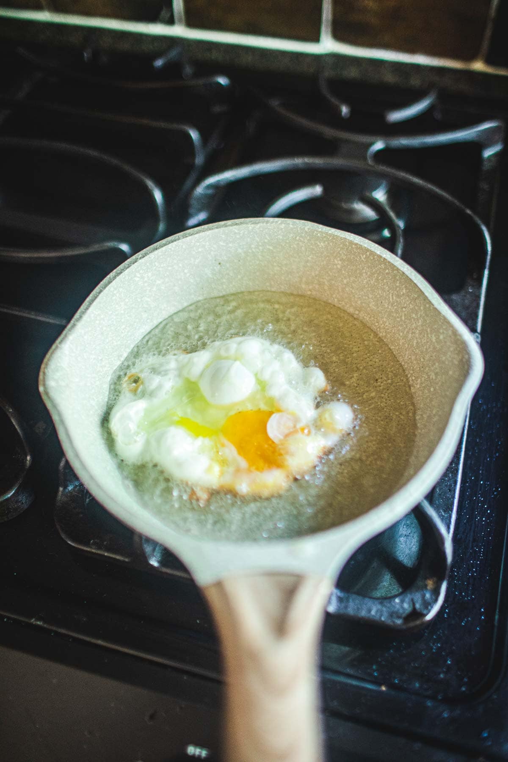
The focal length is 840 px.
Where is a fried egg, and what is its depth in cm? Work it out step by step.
Location: (227, 418)
Edges: (111, 414), (353, 421)
Size in pixels = sqrt((353 - 111)^2 + (421 - 414)^2) = 242 px
True size: about 11.4 cm
Depth = focal length * true size / size in pixels = 840 * 11.4 / 242 = 39.6 cm
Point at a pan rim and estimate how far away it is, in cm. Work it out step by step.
Location: (316, 538)
Edges: (57, 431), (459, 434)
Size in pixels = sqrt((459 - 57)^2 + (434 - 431)^2) = 402 px
True size: about 15.4 cm
Depth = focal length * true size / size in pixels = 840 * 15.4 / 402 = 32.2 cm
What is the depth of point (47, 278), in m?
0.502
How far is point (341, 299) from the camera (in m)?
0.437
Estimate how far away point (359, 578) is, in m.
0.387
